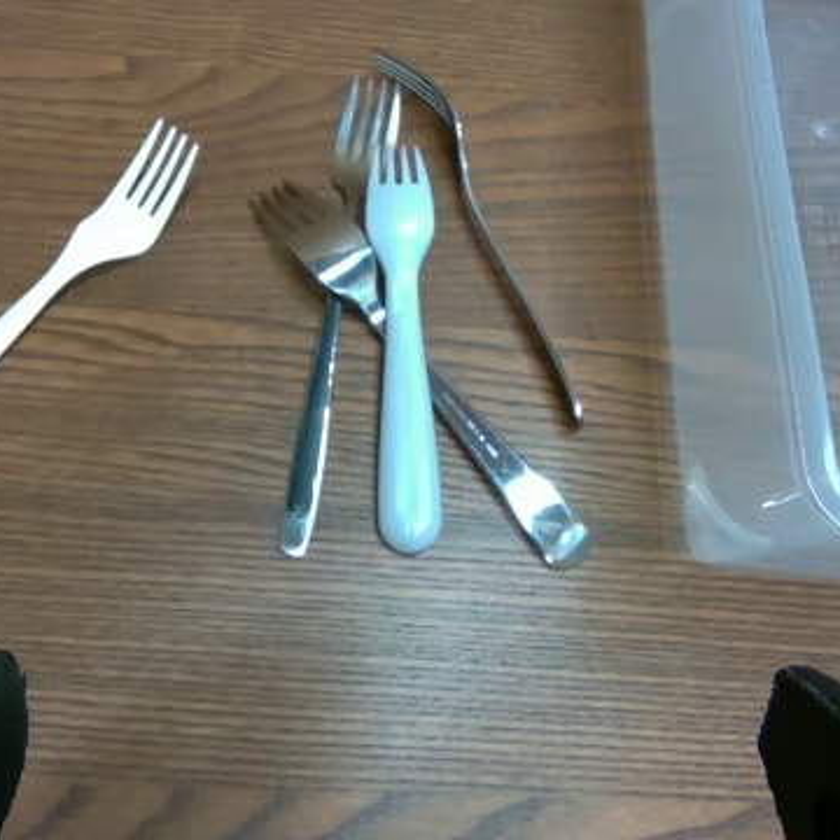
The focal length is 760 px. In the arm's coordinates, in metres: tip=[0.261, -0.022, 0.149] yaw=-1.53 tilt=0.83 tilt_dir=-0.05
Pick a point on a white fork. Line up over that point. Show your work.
White fork: pixel (24, 316)
Spot straight below the gripper: (343, 703)
Error right in the image: about -0.122 m
Error up in the image: about 0.131 m
Image right, in the arm's axes = (cos(yaw), sin(yaw)) = (cos(-1.53), sin(-1.53)) = (0.041, -0.999)
Image up, in the arm's axes = (-sin(yaw), cos(yaw)) = (0.999, 0.041)
Move = error right * image right + error up * image up = -0.122 * (0.041, -0.999) + 0.131 * (0.999, 0.041) = (0.126, 0.127) m
New position = tip + move = (0.261, -0.022) + (0.126, 0.127) = (0.387, 0.105) m
Distance to move = sqrt(0.126^2 + 0.127^2) = 0.179 m
Lined up before the move (within 0.02 m)? 0.179 >= 0.02, so no
